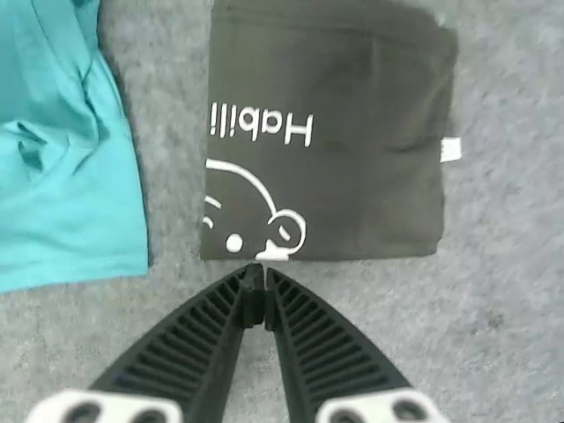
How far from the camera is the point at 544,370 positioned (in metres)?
0.317

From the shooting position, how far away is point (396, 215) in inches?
10.21

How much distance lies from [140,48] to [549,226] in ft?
1.047

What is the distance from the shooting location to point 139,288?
272 mm

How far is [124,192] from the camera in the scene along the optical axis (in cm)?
26.3

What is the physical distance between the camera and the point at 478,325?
0.306 metres

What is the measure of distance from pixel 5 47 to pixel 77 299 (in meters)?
0.161

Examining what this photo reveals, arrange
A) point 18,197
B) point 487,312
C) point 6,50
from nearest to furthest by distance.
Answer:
point 6,50 → point 18,197 → point 487,312

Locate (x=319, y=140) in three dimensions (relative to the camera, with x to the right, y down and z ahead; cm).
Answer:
(1.9, -4.7, 26.1)

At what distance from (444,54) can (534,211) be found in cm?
13.9

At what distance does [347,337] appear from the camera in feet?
0.322

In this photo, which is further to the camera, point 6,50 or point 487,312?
point 487,312

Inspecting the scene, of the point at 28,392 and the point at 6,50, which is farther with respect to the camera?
the point at 28,392

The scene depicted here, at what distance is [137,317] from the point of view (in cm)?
27.3

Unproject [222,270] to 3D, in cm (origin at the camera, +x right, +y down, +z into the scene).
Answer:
(-4.8, 4.1, 27.8)

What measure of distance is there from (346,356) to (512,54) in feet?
0.937

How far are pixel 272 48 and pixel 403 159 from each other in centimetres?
10.8

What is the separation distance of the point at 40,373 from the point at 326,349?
0.262 m

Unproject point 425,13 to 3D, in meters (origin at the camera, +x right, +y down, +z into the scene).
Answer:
(0.092, -0.136, 0.273)

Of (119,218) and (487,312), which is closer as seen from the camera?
(119,218)

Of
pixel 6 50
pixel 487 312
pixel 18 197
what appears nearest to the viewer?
pixel 6 50

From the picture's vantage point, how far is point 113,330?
0.894 ft

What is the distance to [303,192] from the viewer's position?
0.864ft
